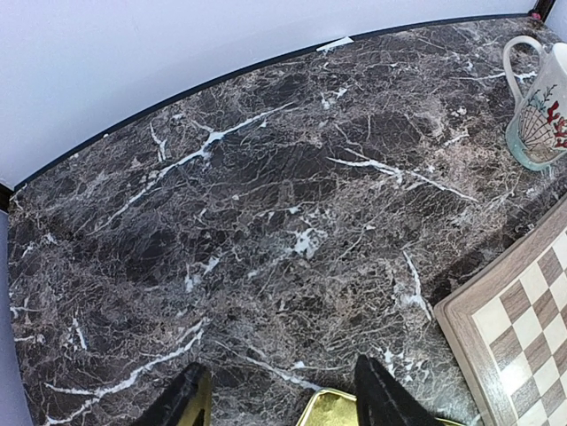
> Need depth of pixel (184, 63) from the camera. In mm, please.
Somewhere near 361 mm.
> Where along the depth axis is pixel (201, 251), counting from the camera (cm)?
Looks like 29.2 cm.
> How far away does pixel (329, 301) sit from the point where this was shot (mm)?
I'd say 261 mm.
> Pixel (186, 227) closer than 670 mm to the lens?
yes
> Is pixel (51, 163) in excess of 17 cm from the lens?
yes
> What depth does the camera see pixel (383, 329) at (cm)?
The camera is 24.5 cm from pixel (383, 329).
